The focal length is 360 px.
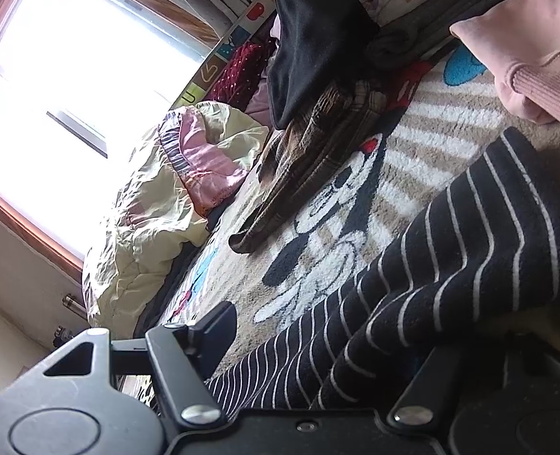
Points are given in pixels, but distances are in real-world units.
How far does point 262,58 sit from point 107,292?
99.8cm

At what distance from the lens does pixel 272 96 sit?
0.468 m

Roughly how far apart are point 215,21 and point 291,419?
1.727 meters

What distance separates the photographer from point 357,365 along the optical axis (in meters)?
0.108

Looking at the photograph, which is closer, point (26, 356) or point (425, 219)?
point (425, 219)

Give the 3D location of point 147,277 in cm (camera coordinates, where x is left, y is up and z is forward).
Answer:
(39.3, -14.6, 100.5)

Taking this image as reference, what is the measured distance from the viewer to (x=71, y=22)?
1494mm

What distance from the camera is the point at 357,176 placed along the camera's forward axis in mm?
297

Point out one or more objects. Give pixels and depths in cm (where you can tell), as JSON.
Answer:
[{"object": "brown plaid garment", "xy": [307, 167], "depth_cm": 37.6}, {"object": "window", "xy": [56, 100]}]

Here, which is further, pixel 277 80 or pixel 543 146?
pixel 277 80

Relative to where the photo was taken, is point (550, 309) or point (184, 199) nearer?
point (550, 309)

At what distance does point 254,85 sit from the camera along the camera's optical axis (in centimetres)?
128.6

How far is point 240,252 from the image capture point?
0.448 meters

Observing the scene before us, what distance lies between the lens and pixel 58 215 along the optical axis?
1839 mm

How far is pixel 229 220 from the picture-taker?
0.817 metres

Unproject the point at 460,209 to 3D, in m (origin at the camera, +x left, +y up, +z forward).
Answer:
(-0.062, 0.006, 0.113)

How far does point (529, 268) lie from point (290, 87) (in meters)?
0.386

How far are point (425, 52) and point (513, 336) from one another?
0.309 m
